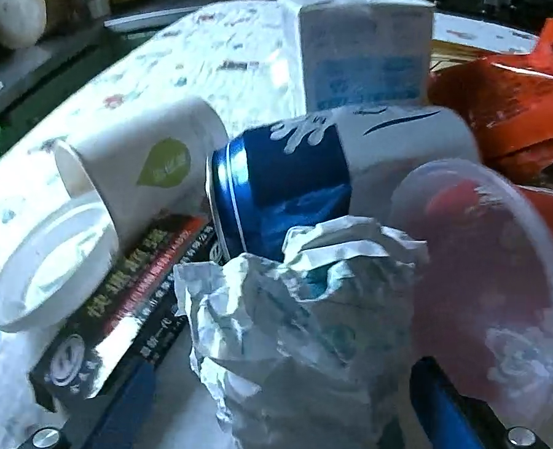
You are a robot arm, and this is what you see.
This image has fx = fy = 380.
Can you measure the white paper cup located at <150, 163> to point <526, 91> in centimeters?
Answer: 18.2 cm
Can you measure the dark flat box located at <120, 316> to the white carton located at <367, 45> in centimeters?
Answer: 15.4 cm
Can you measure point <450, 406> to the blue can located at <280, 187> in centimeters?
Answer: 8.9 cm
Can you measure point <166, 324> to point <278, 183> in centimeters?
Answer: 7.3 cm
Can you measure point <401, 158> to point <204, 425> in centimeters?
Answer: 12.5 cm
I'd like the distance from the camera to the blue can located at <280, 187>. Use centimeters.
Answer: 13.3 cm
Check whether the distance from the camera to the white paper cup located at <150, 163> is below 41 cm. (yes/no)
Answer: Yes
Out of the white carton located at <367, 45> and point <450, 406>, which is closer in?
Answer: Point <450, 406>
